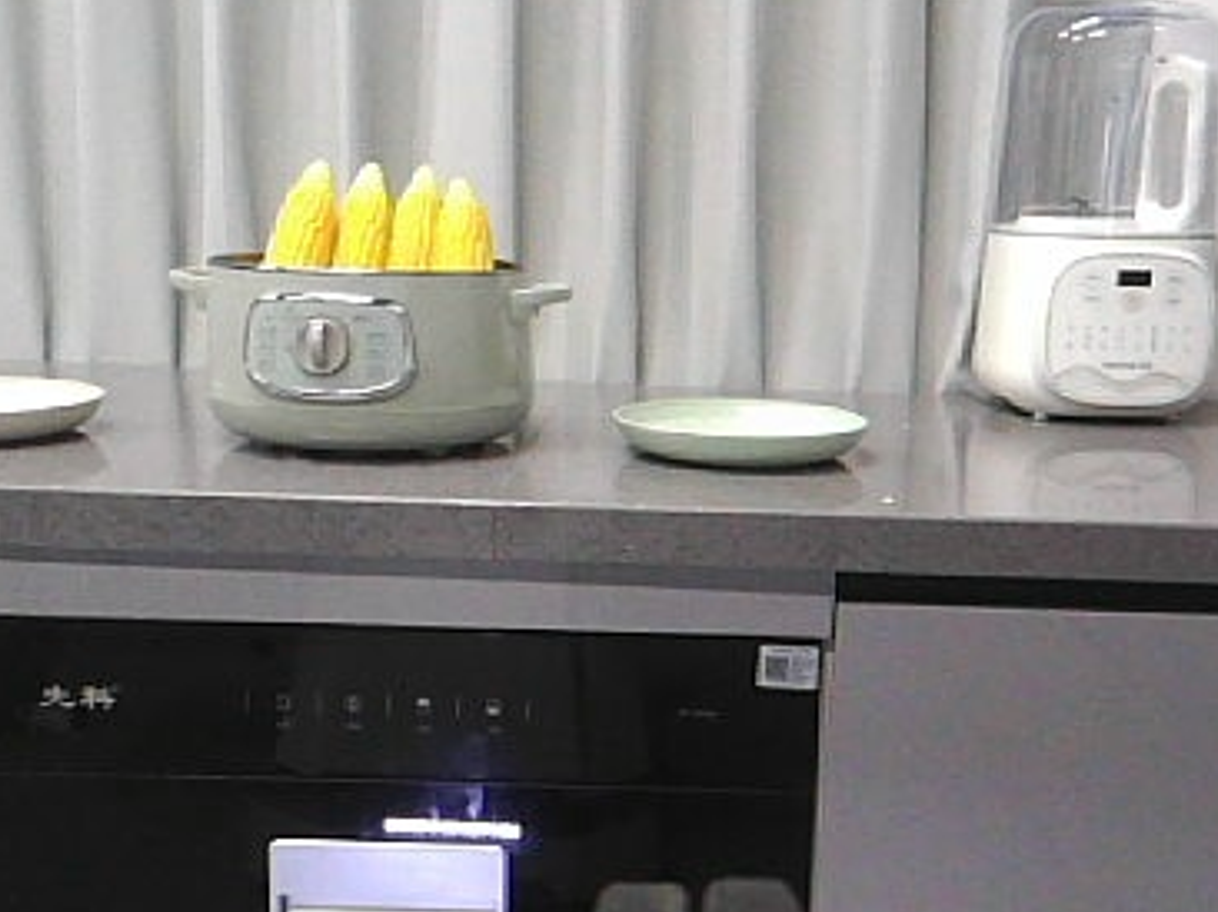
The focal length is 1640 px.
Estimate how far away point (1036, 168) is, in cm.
157.8
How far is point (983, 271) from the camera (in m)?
1.603
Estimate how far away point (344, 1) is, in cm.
156.9
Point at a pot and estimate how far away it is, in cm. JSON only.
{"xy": [327, 361], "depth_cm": 114.0}
